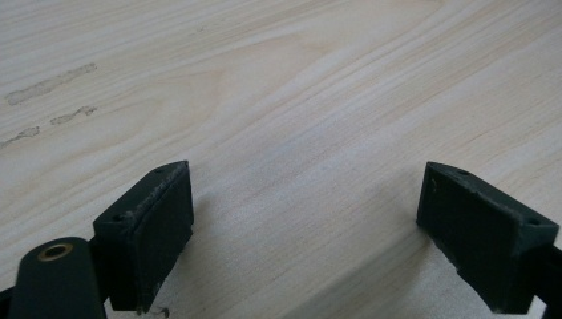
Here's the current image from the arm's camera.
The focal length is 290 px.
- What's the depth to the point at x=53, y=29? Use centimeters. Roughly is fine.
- 15 cm
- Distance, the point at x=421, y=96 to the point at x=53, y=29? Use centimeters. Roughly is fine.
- 19 cm
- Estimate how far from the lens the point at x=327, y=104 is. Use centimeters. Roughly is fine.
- 13 cm
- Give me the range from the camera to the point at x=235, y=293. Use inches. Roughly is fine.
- 4 in
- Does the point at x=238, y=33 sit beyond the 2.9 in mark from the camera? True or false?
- True
